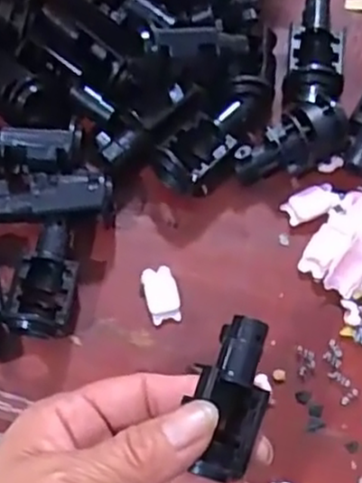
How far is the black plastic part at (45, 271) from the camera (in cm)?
29.5
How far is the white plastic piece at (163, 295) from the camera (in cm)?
30.3
